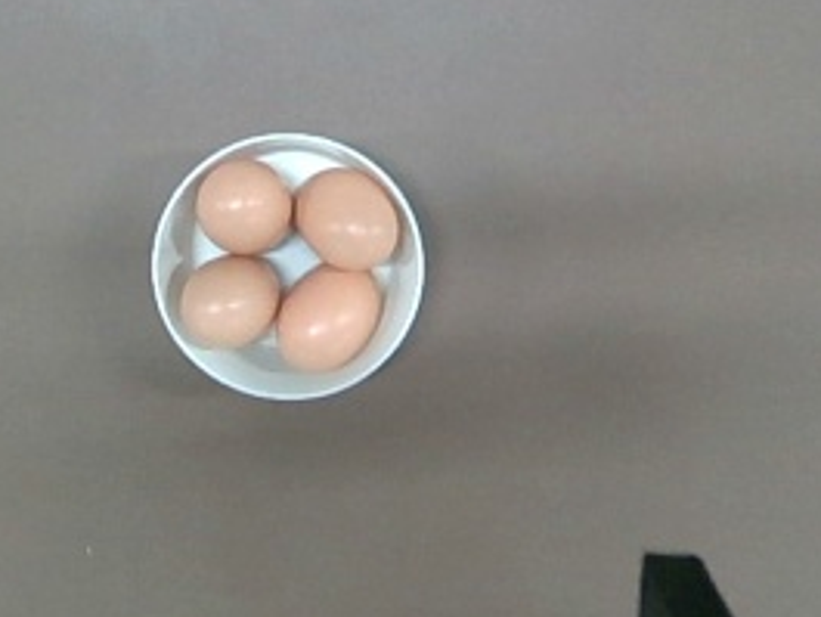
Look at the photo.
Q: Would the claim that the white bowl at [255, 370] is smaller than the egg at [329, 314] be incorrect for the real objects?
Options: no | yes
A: yes
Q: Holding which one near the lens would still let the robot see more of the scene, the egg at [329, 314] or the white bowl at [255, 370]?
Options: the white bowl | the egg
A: the egg
